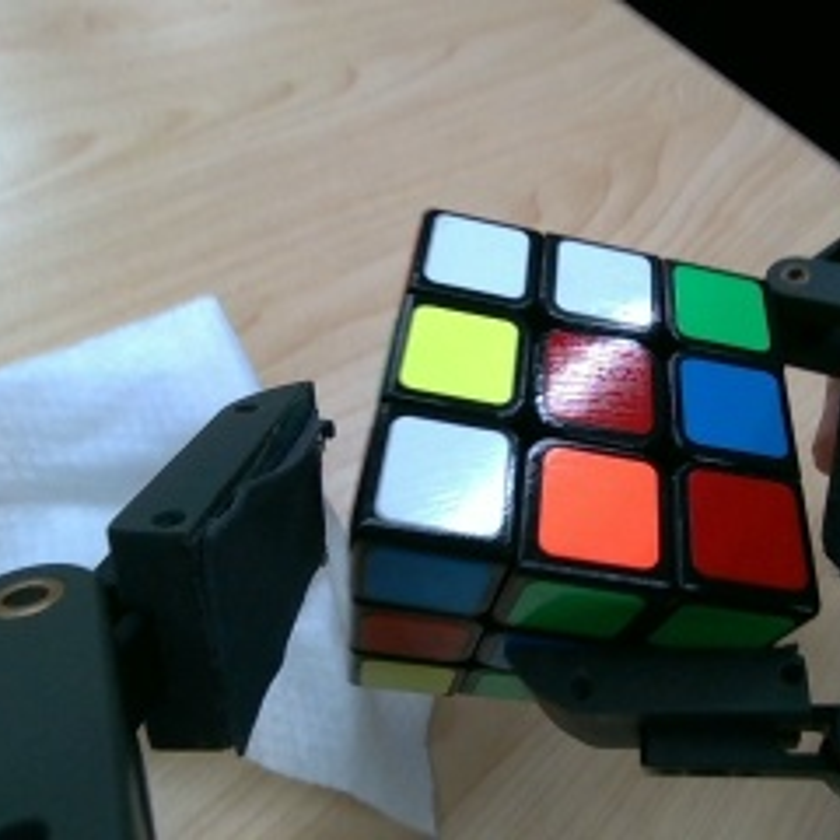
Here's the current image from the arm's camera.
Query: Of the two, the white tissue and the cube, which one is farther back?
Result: The white tissue
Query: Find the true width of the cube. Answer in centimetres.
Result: ~5.4 cm
